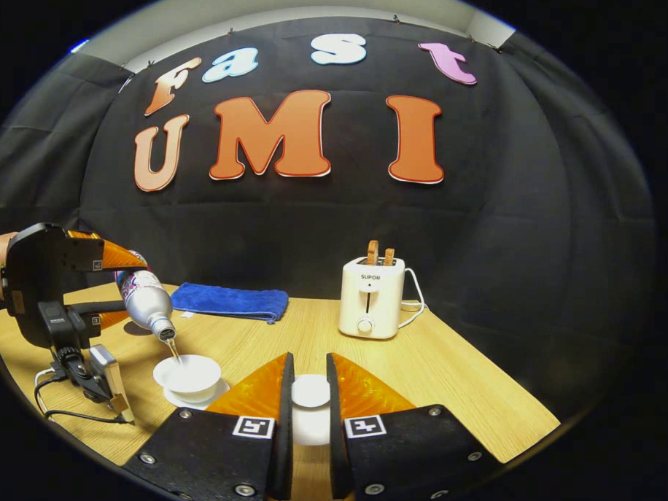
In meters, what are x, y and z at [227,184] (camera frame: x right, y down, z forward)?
(-0.313, -0.225, 0.615)

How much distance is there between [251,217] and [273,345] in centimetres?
41.1

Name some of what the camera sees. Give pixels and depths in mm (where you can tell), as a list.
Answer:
- cable (71, 415)
- wooden table (458, 393): 237 mm
- folded blue cloth (229, 300): 577 mm
- cream toaster (371, 298): 424 mm
- white teacup lid (311, 391)
- bottle (148, 302)

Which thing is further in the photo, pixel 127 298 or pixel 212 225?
pixel 212 225

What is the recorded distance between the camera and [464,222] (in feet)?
1.880

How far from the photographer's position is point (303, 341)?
42.7cm

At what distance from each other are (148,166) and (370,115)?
0.784 m

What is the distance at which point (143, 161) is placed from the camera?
0.592m

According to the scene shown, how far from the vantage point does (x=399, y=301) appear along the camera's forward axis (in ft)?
1.405

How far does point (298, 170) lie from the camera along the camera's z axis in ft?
1.936

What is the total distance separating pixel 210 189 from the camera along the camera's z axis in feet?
2.026

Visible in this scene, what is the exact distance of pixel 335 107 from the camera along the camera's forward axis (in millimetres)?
534

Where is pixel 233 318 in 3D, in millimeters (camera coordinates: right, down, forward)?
(-242, 190, 510)

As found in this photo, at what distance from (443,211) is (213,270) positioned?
72.2 cm

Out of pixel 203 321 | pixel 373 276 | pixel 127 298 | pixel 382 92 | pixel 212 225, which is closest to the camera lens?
pixel 127 298

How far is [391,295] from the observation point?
418 mm

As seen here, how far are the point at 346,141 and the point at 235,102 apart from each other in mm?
393
